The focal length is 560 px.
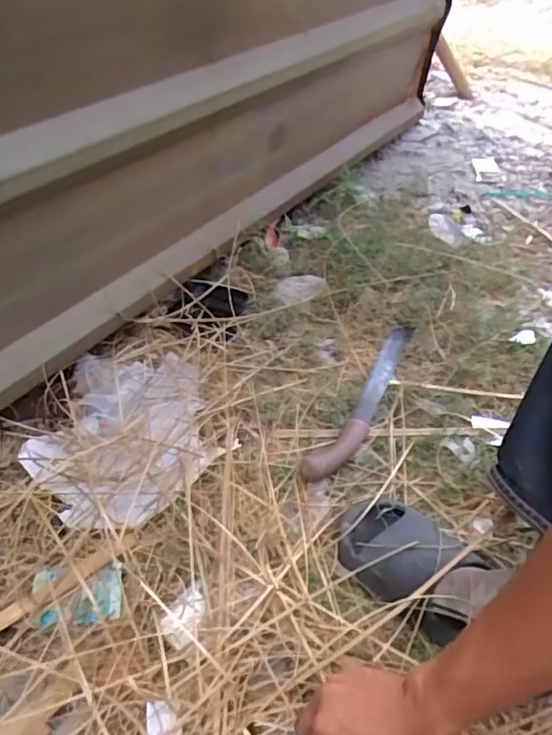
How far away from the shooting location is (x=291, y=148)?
116.6cm

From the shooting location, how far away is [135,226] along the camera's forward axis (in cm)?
92.3

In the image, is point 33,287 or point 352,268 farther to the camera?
point 352,268

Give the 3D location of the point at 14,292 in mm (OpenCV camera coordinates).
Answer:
(-362, -105, 780)

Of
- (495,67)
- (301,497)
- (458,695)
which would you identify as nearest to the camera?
(458,695)

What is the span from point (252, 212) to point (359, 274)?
235 mm

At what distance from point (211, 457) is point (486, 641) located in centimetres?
42.4

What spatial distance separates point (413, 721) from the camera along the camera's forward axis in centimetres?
45.5

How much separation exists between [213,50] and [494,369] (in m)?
0.685

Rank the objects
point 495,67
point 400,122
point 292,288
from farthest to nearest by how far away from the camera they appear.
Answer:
point 495,67 → point 400,122 → point 292,288

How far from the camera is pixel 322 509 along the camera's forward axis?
72.1cm

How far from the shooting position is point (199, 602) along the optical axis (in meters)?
0.605

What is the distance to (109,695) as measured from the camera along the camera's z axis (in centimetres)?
54.3

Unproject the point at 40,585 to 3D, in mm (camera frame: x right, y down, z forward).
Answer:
(-261, 242, 625)

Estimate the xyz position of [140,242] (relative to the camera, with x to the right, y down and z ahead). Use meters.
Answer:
(-0.234, -0.215, 0.973)

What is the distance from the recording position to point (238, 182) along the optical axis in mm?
1057

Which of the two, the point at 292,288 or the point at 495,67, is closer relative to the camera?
the point at 292,288

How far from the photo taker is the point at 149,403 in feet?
2.641

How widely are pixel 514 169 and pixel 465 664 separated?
1.411 m

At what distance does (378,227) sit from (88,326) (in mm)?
656

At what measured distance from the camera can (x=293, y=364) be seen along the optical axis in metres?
0.896

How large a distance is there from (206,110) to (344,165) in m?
0.556

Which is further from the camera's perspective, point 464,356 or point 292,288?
point 292,288
